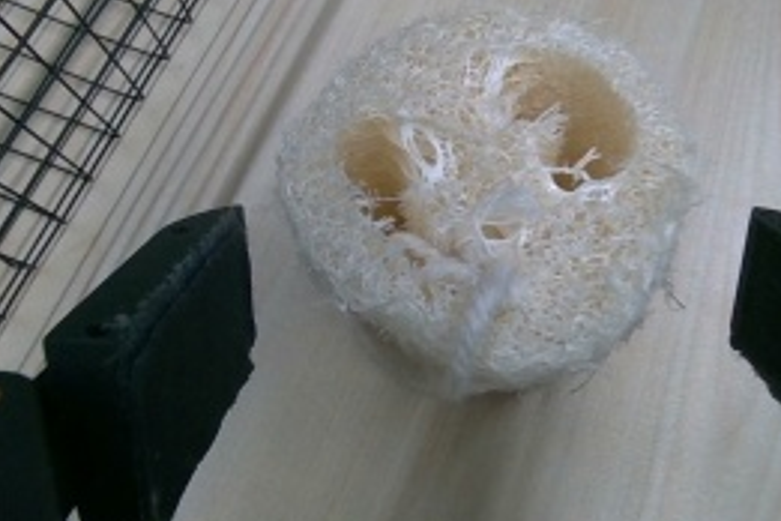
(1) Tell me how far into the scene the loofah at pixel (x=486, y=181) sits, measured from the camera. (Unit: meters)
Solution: It's about 0.093 meters away.
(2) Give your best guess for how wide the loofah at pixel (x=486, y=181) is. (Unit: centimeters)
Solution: 5.9 centimeters wide.
